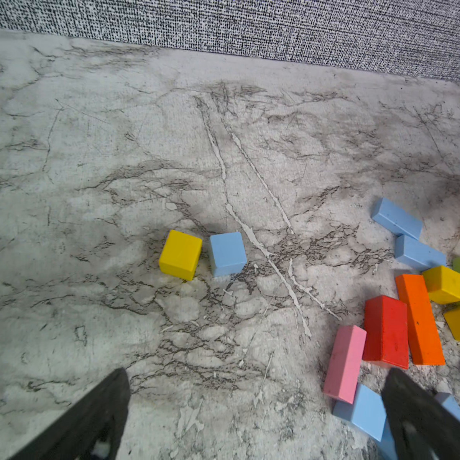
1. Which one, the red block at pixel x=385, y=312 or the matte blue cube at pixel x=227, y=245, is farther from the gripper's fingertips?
the red block
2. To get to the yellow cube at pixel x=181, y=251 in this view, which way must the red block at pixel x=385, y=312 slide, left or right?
left
